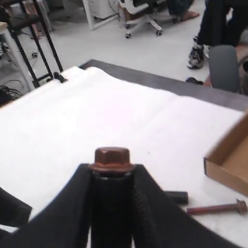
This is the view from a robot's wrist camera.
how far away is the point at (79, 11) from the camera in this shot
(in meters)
4.207 meters
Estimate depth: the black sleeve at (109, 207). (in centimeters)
10.3 centimeters
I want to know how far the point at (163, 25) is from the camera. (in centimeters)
299.3 centimeters
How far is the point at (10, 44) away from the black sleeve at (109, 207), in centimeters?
186.2 centimeters
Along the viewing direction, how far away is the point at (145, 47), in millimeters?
2581 millimeters
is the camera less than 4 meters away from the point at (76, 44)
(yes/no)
Yes
